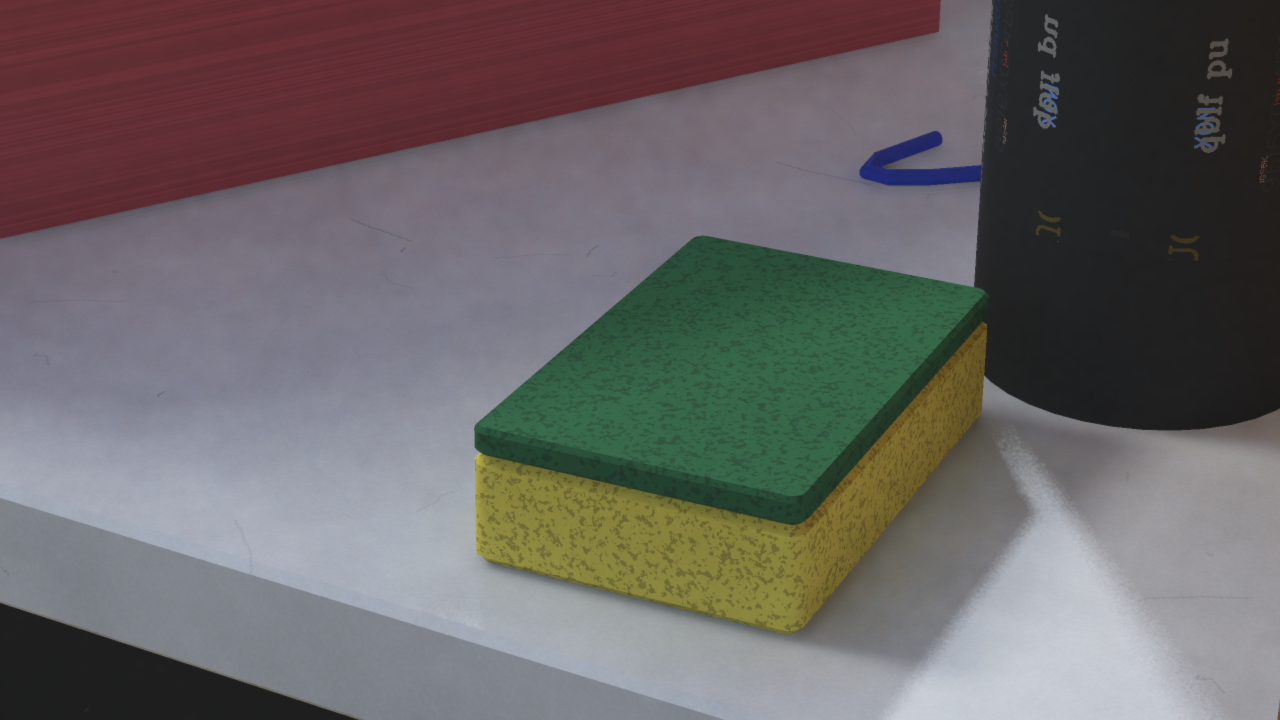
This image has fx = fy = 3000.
Question: does the sponge at (732,431) sit further than 50 inches away from the lens
(A) No
(B) Yes
Answer: A

Question: What's farther from the viewpoint: the spot at (975,66) or the spot at (454,314)?
(A) the spot at (975,66)
(B) the spot at (454,314)
Answer: A

Question: How far away from the viewer does the spot at (1274,580) sit?
(A) 33.7 inches
(B) 23.2 inches
Answer: B

Question: The spot at (1130,109) — depth?
(A) 34.7 inches
(B) 24.3 inches
Answer: B

Question: Please identify which of the spot at (220,46) and the spot at (11,427) is nearest the camera.
(A) the spot at (220,46)
(B) the spot at (11,427)
Answer: B

